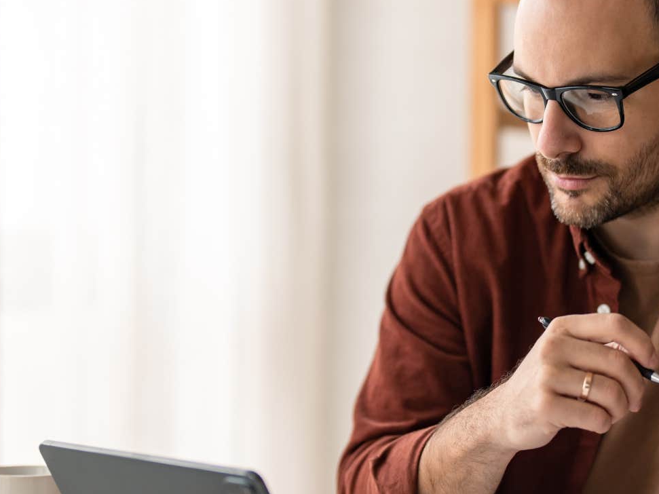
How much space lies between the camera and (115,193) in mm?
2333

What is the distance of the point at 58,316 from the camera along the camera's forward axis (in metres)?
2.20

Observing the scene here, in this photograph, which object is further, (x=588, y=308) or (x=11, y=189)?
(x=11, y=189)

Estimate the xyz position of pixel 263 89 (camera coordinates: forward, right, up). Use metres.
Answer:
(2.83, -0.15, 0.35)

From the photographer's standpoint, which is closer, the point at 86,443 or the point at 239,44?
the point at 86,443

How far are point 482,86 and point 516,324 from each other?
1067 mm

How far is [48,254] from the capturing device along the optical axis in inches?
85.6

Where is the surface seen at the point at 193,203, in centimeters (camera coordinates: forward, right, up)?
(264, -28, 9)

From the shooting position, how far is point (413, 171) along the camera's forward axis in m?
3.12

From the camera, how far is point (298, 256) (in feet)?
9.73

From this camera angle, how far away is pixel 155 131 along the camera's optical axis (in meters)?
2.49

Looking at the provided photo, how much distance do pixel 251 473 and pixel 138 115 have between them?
163 cm

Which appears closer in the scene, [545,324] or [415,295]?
[545,324]

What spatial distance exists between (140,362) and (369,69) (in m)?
1.10

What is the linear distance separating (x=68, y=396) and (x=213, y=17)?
3.01ft

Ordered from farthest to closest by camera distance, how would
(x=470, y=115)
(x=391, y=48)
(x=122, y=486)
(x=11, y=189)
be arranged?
(x=391, y=48) > (x=470, y=115) > (x=11, y=189) > (x=122, y=486)

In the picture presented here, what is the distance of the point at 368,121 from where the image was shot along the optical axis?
10.4ft

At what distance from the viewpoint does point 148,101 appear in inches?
97.0

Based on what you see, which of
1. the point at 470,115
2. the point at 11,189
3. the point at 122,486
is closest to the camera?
the point at 122,486

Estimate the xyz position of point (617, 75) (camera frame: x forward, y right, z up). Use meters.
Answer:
(1.33, 0.31, 0.19)

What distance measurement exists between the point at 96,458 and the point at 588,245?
706 millimetres

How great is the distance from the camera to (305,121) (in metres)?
2.99

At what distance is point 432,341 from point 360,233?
1699 mm
